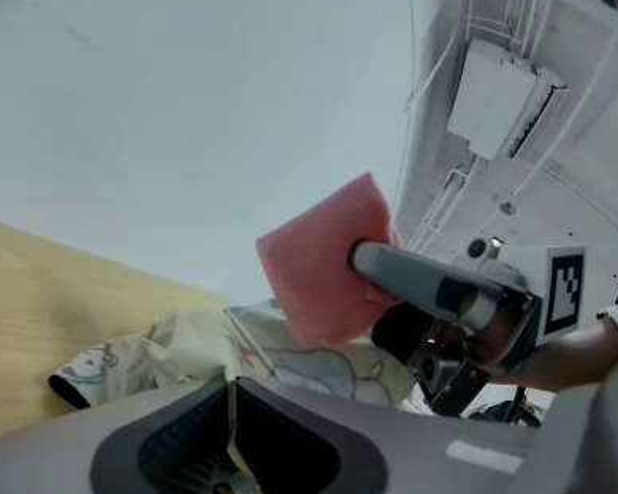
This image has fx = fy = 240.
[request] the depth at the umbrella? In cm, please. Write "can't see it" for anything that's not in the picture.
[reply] can't see it
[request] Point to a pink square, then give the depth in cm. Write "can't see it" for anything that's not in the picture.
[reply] (325, 260), 17.5 centimetres
